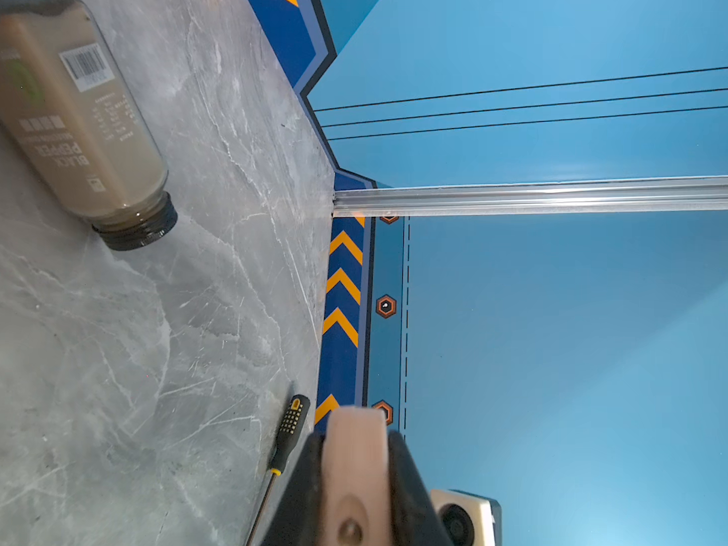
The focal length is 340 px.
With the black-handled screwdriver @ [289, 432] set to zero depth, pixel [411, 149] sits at 0.156 meters.
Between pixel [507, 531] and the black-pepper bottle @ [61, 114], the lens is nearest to the black-pepper bottle @ [61, 114].
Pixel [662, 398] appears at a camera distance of 0.594 meters.
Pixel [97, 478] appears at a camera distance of 0.203 meters.
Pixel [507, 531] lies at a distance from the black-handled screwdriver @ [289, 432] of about 0.426 meters.
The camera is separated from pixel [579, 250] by 0.670 meters.
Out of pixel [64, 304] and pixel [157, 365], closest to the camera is pixel [64, 304].
